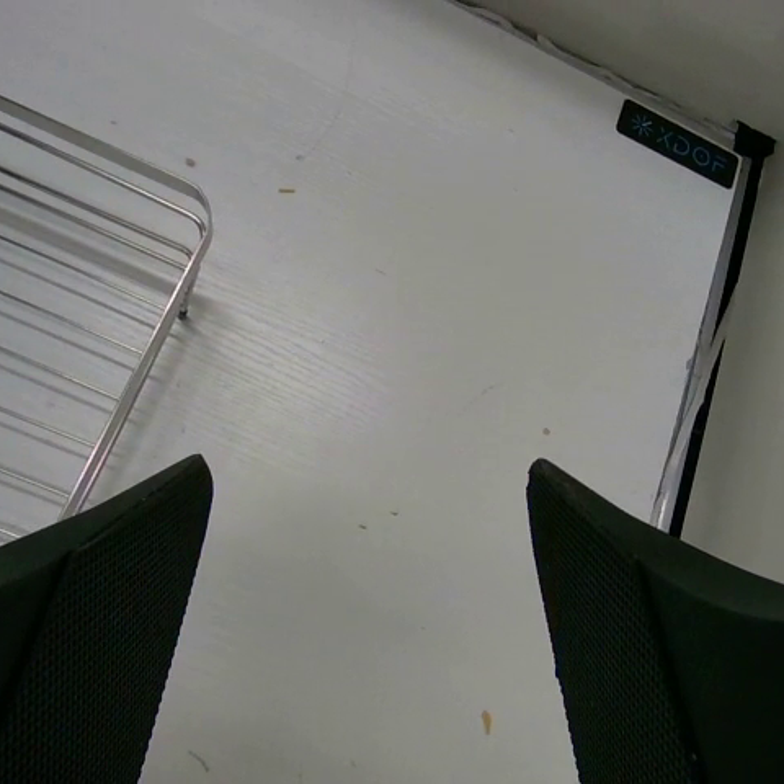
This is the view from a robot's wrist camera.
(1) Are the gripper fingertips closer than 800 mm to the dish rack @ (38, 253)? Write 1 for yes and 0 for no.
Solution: 1
